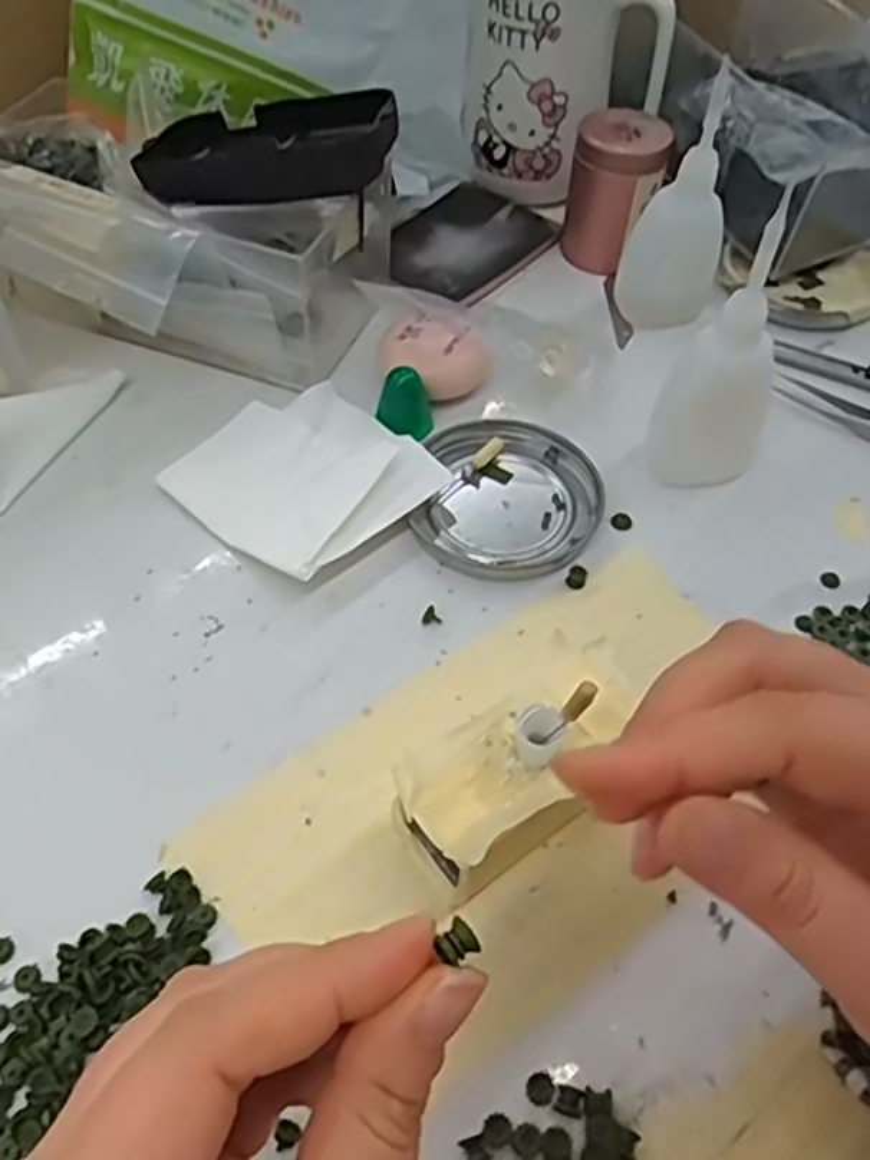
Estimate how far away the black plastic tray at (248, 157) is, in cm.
37.7
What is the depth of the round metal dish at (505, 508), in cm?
36.1
